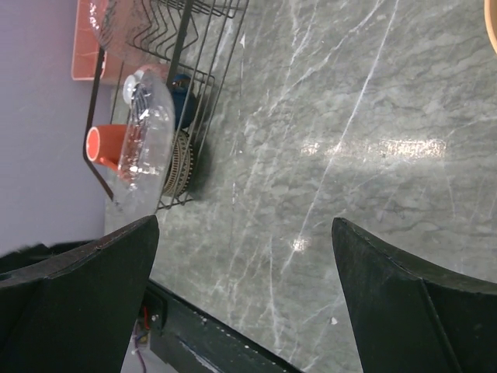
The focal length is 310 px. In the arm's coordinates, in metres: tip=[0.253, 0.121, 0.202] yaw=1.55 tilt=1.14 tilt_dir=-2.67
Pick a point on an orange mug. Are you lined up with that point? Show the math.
Orange mug: pixel (104, 139)
Spot straight below the gripper: (398, 213)
Gap right in the picture ≈ -0.402 m
Gap up in the picture ≈ 0.109 m
Picture right, in the arm's axes = (cos(yaw), sin(yaw)) = (cos(1.55), sin(1.55)) = (0.021, 1.000)
Picture up, in the arm's axes = (-sin(yaw), cos(yaw)) = (-1.000, 0.021)
Move = gap right * picture right + gap up * picture up = -0.402 * (0.021, 1.000) + 0.109 * (-1.000, 0.021) = (-0.117, -0.400) m
Target = tip + move = (0.253, 0.121) + (-0.117, -0.400) = (0.136, -0.279) m
Distance to move = sqrt((-0.117)^2 + (-0.400)^2) = 0.417 m
Lined up (within 0.02 m)? 0.417 >= 0.02, so no
